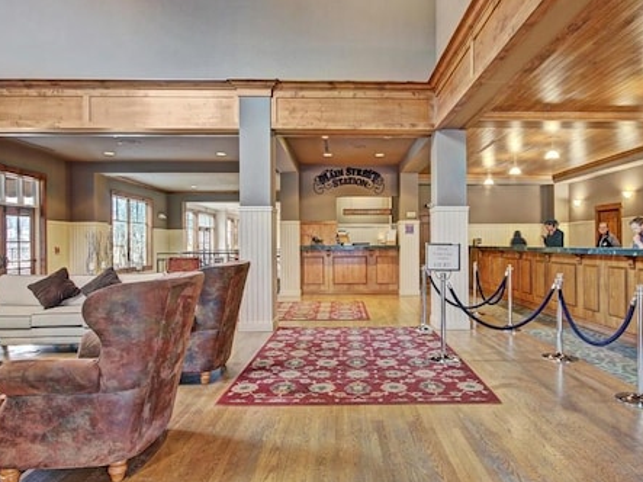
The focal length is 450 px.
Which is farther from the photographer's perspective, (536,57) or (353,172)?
(353,172)

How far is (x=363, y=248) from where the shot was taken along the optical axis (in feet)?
31.9

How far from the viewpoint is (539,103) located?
231 inches

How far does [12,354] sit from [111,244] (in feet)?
20.0

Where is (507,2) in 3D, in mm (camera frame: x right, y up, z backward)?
(1370, 1757, -3206)

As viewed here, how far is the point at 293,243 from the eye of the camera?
31.9 ft

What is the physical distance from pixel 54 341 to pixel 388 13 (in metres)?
5.56

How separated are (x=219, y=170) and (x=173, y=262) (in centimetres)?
240

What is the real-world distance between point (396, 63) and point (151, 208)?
9.58 meters

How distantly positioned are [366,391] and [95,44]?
5.59m

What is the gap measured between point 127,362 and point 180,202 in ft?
42.2

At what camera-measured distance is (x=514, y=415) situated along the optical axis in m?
2.95

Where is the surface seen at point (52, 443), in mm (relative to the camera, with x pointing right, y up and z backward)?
(-1272, -965, -2253)

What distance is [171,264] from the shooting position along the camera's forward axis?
894 centimetres

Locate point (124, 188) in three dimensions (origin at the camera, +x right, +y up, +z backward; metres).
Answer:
(-4.92, 1.34, -11.71)

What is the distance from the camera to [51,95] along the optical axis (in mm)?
6198

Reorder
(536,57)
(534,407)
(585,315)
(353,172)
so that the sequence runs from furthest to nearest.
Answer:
(353,172), (585,315), (536,57), (534,407)

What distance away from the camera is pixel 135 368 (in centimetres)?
226

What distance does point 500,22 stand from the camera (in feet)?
11.0

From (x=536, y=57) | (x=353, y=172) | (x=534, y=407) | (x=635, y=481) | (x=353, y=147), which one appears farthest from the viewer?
(x=353, y=172)

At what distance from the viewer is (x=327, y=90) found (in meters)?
6.03

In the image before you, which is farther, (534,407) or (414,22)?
(414,22)

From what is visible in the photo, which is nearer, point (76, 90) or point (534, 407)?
point (534, 407)
